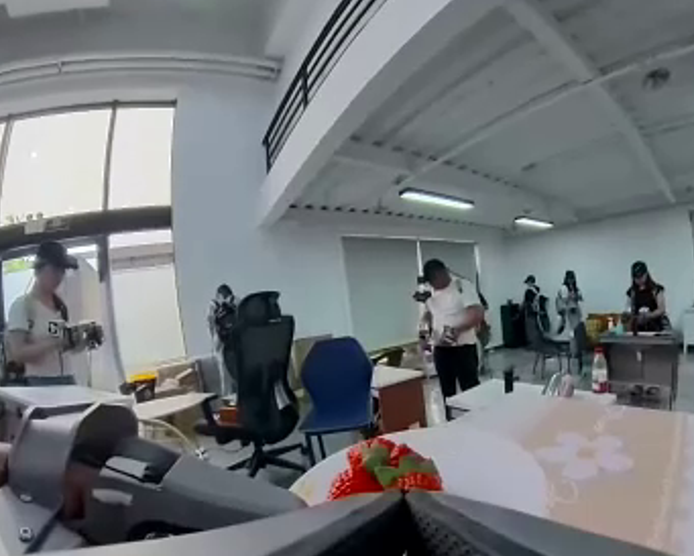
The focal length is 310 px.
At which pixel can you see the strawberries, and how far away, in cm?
(381,469), 13.1 cm

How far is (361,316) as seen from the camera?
4931 mm

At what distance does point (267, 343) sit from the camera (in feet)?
5.663

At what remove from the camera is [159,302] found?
4103 mm

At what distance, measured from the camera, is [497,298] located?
18.536 ft

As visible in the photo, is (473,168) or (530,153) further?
(473,168)

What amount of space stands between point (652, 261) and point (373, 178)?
4776 millimetres

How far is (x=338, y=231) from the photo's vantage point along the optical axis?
494.0 centimetres

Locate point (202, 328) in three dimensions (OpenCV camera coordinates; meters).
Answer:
(-1.963, 0.628, 4.024)

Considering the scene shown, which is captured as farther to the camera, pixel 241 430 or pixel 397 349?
pixel 397 349

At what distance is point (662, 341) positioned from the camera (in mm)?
1848

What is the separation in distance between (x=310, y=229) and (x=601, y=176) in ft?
14.220

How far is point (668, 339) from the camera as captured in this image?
1.841m

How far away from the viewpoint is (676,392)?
6.068ft

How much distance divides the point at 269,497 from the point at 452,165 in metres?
4.031

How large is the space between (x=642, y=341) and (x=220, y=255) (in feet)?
16.583

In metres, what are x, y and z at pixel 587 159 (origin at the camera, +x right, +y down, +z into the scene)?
(2.866, -1.621, 3.069)

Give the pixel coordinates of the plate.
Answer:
[479,473]

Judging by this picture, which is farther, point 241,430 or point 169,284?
point 169,284
